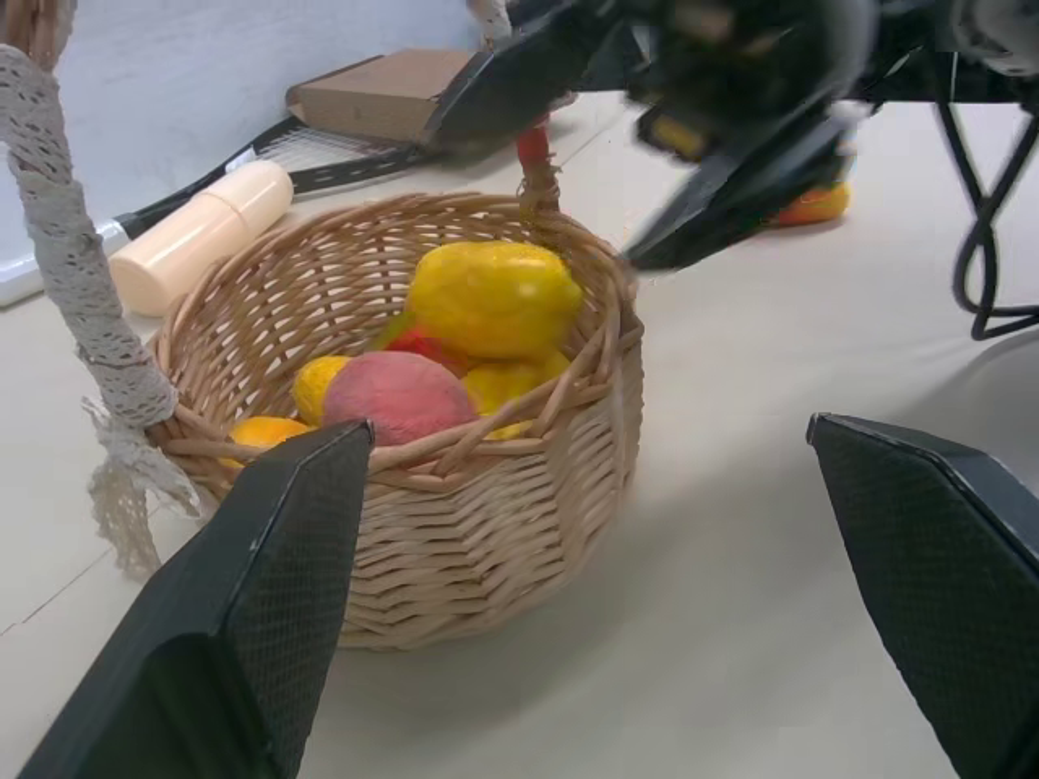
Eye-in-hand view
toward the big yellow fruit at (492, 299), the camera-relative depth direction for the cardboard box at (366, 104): closer
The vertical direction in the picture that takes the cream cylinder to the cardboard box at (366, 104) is up.
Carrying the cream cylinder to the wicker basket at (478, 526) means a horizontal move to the right in the frame.
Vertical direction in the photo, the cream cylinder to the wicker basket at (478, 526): down.
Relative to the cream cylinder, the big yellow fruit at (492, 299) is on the right in the image.
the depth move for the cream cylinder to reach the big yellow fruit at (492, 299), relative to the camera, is closer
